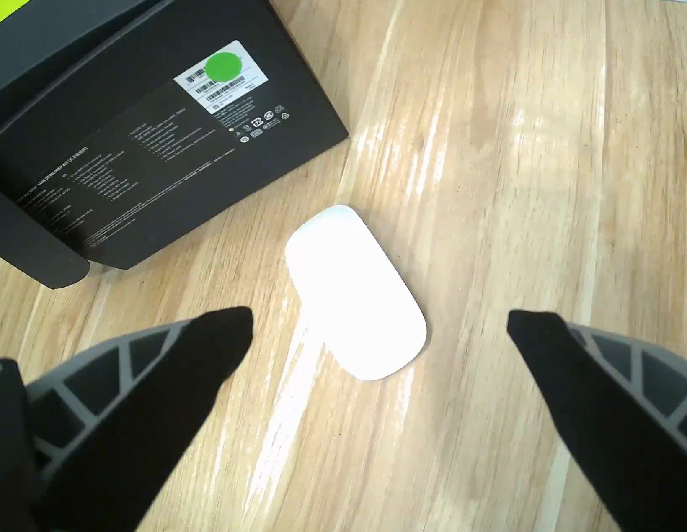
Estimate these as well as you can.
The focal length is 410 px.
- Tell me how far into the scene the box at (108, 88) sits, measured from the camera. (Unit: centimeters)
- Its depth is about 17.8 centimeters.
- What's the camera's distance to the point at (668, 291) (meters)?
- Close to 0.200 meters.
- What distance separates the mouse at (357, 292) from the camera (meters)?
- The mouse at (357, 292) sits about 0.255 meters away.
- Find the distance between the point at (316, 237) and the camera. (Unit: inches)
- It's 10.8 inches away.
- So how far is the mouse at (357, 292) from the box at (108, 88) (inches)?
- Just about 6.8 inches.
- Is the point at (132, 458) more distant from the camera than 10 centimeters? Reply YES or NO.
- NO
